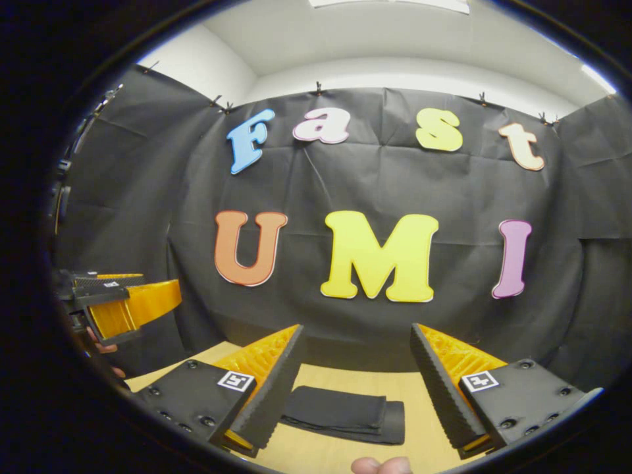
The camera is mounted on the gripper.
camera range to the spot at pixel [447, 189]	57.9 cm
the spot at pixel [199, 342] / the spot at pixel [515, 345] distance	130.1 cm
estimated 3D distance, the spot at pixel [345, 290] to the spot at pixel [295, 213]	32.3 cm
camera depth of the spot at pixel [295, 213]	69.9 cm
